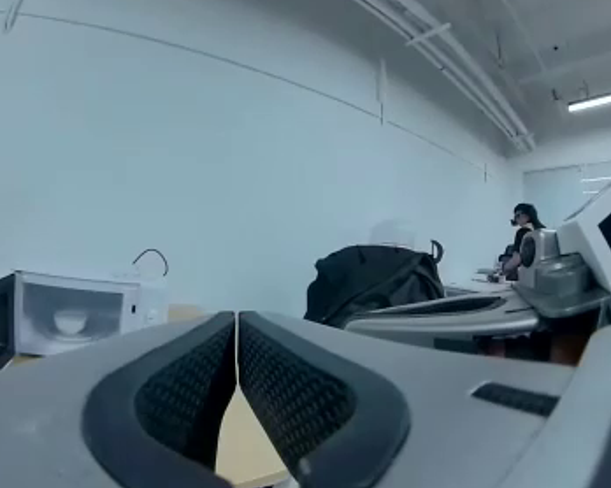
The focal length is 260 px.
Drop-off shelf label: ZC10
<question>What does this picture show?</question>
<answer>A wide-angle view past a gripper's dark, textured fingers shows a room with a pale wall, a white microwave, a black fabric item, another robotic device and a person in dark clothing in the background.</answer>
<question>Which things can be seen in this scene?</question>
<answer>Microwave, bowl, black fabric item, gripper fingers, robotic device, person, ceiling pipes, light</answer>
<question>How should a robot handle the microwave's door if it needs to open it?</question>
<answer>Grip the door's edge or handle gently and swing it open slowly without shoving the appliance.</answer>
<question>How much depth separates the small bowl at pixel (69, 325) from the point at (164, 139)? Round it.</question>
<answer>50 cm</answer>
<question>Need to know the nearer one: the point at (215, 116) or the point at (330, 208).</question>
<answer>the point at (215, 116)</answer>
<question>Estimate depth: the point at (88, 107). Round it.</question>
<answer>79 cm</answer>
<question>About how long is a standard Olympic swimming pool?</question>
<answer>50 metres</answer>
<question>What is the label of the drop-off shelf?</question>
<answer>The drop-off shelf is labelled ZC10.</answer>
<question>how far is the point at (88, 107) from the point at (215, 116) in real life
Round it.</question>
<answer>63 cm</answer>
